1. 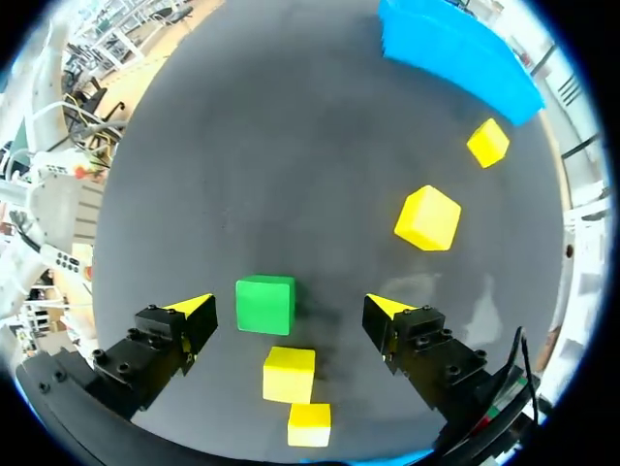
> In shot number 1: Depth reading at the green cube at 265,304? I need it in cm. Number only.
10.1
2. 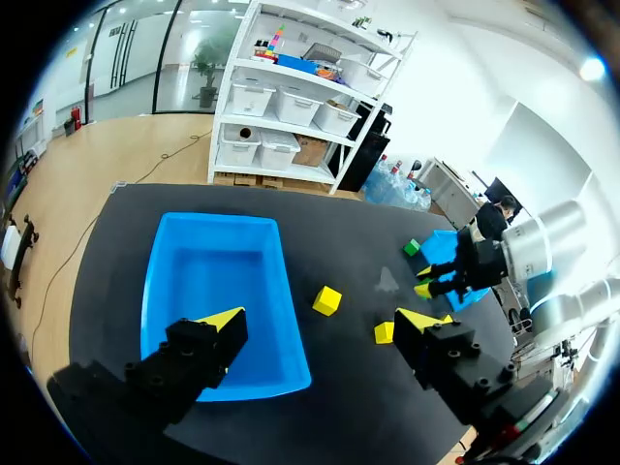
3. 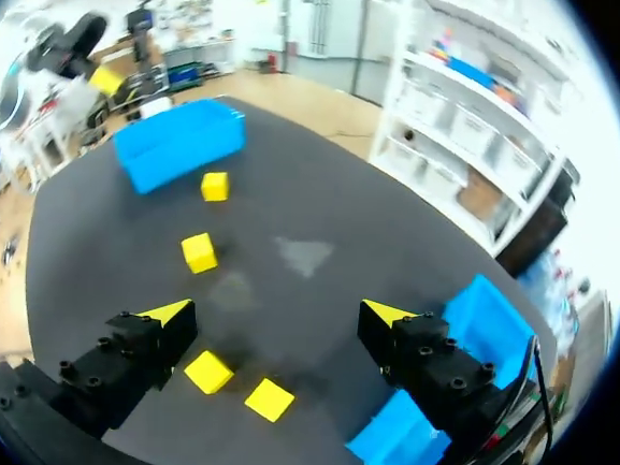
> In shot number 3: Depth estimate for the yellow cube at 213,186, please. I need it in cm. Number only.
29.6
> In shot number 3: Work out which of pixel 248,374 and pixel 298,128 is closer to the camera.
pixel 248,374
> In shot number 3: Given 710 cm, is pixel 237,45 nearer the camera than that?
yes
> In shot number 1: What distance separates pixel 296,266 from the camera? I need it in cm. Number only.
13.2
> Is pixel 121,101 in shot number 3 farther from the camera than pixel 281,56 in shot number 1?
yes
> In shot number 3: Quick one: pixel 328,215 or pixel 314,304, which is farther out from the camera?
pixel 328,215
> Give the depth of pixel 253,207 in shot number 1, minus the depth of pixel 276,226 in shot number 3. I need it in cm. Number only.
-16.0
